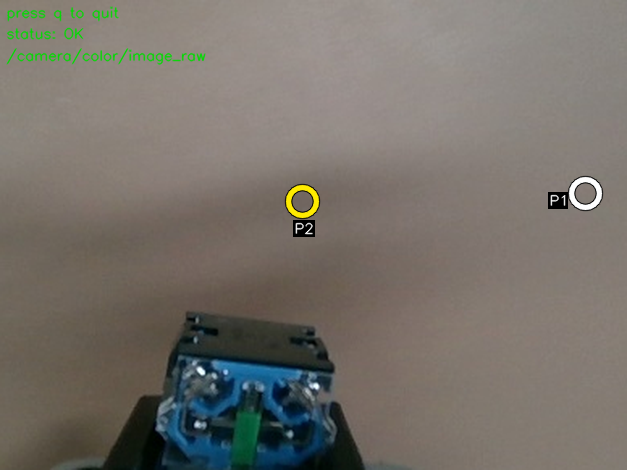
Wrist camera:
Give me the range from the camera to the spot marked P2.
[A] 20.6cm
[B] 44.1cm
B
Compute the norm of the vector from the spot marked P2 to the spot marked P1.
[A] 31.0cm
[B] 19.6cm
B
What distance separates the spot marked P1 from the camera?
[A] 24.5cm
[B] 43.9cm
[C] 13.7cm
B
